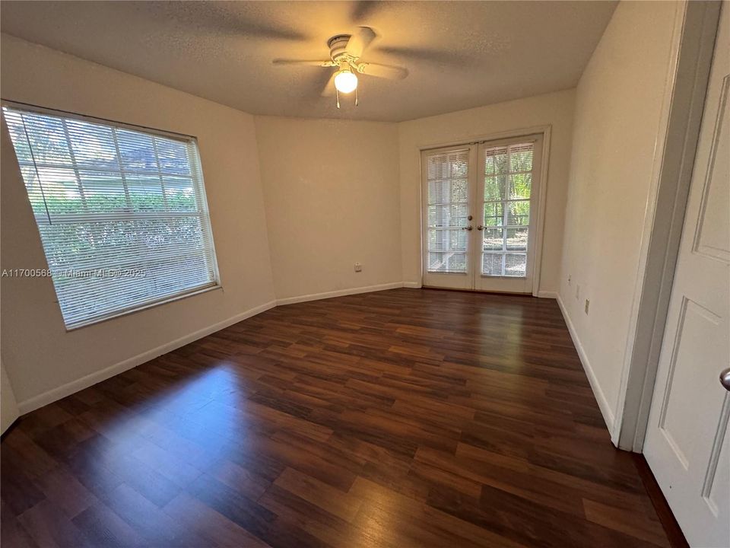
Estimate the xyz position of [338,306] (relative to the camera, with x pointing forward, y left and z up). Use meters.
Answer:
(3.93, 0.37, -0.45)

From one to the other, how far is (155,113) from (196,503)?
3.10 m

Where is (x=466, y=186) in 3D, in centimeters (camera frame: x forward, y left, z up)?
(399, -145, 125)

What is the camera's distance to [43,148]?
201 centimetres

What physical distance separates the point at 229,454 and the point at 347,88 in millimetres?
2563

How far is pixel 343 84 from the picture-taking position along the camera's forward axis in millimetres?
2115

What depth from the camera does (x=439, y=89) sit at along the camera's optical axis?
3027 millimetres

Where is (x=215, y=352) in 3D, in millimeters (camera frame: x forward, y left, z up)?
(2742, 1463, -770)

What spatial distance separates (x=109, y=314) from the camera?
239cm

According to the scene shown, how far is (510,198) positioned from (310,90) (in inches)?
110

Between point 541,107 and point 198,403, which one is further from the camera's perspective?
point 541,107

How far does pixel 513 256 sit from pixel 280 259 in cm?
330

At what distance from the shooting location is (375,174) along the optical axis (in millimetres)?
4223

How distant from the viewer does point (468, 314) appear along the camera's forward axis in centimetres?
335

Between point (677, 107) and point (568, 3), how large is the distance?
1.25 meters

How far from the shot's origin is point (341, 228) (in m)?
4.21

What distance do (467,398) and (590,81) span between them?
2.89m

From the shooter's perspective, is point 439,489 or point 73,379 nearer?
point 439,489

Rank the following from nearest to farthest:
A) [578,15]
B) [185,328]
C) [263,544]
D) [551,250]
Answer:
[263,544] → [578,15] → [185,328] → [551,250]

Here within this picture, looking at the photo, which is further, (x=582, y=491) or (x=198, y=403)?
(x=198, y=403)

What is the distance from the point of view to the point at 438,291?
437 cm

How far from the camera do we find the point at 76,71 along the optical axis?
212 centimetres

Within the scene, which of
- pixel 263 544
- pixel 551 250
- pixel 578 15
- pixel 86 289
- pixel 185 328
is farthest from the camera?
pixel 551 250
